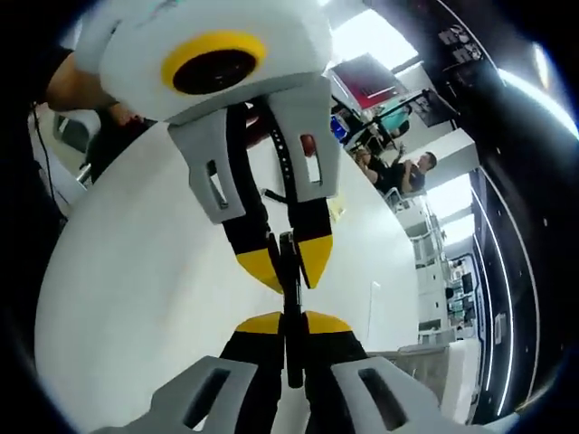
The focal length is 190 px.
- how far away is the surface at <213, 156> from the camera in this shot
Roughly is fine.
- about 3 inches
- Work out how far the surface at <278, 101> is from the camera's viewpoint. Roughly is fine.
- about 3 inches
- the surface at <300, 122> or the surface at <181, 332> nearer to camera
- the surface at <300, 122>
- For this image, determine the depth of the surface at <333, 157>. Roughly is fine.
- about 3 inches
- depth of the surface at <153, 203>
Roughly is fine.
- about 8 inches
